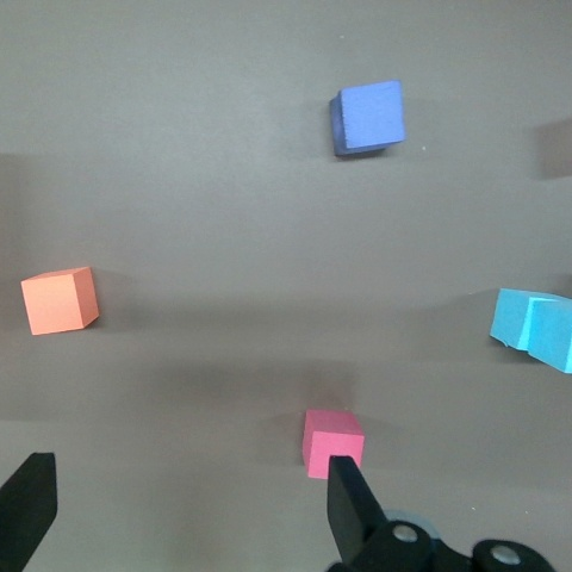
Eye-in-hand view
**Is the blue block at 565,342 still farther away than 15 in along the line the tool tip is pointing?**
No.

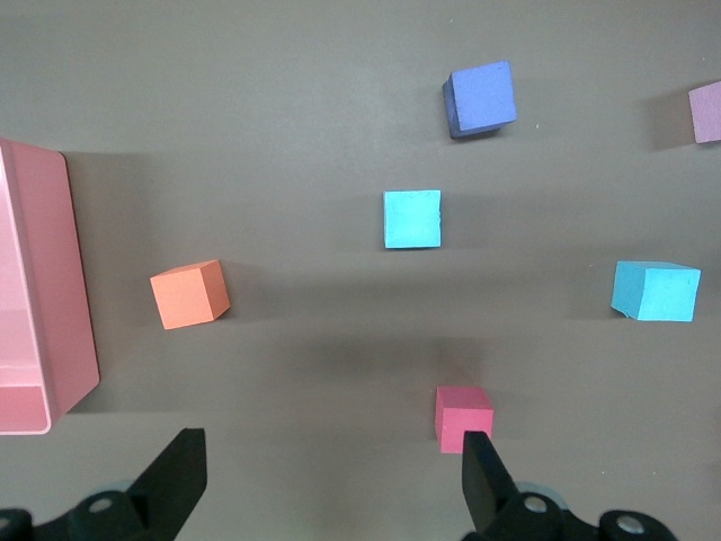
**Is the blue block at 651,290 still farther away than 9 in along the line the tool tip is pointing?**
Yes.

